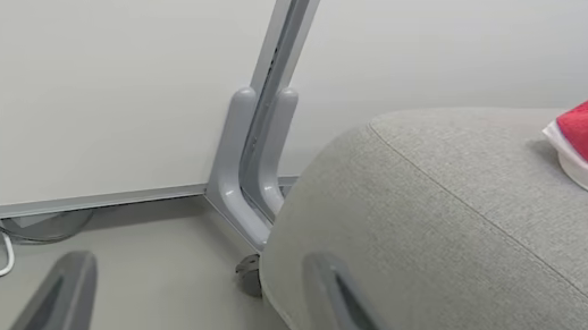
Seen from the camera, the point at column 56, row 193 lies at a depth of 69.1 cm.
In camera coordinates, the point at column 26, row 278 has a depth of 66.5 cm.
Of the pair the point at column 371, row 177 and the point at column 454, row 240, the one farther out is the point at column 371, row 177.
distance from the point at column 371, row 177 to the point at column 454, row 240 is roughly 10.0 cm
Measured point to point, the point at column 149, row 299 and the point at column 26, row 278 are 16.0 cm apart.
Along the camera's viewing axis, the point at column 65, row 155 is 67.1 cm out.
